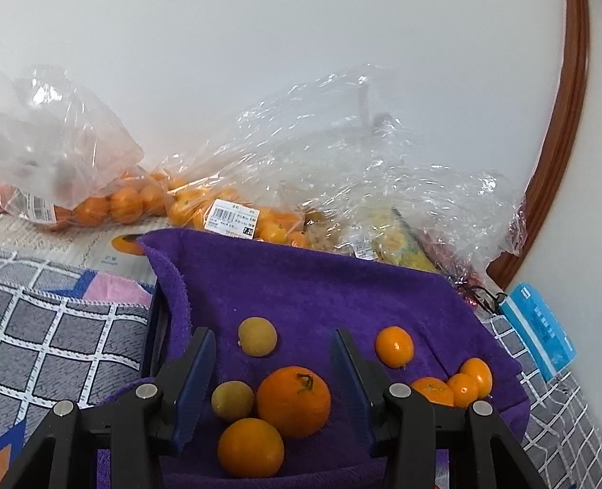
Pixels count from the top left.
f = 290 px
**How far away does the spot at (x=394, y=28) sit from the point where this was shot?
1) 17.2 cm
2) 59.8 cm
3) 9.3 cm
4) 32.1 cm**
4

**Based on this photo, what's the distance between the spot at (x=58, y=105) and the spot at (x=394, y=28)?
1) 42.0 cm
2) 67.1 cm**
1

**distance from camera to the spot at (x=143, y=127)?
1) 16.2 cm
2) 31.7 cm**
2

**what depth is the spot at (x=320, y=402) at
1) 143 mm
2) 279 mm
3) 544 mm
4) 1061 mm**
1

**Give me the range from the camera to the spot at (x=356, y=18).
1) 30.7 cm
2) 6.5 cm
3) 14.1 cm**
1

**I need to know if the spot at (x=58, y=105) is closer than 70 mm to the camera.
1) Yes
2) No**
2

